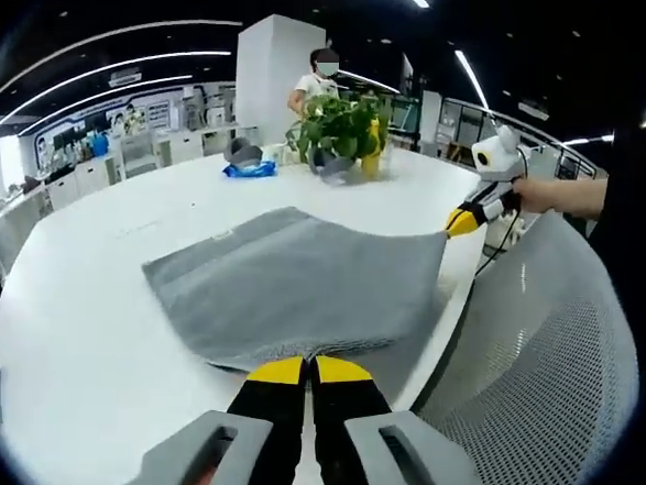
In the real scene, the potted plant seen at (342, 132) and point (270, 79) are separated by 289.3 cm, point to point.
The actual distance between the grey towel seen at (293, 286) and the blue packet seen at (249, 168) is close to 54.1 cm.
The distance from the camera to the potted plant seen at (342, 132) is 70.2 cm.
The distance from the camera to the grey towel seen at (293, 286) is 30.9 cm.
The depth at point (303, 74) is 290.9 cm.
Given point (491, 161) and the blue packet seen at (249, 168), the farther one from the lens is the blue packet seen at (249, 168).
The distance separating point (303, 74) and point (370, 361) is roughly 384.7 cm.
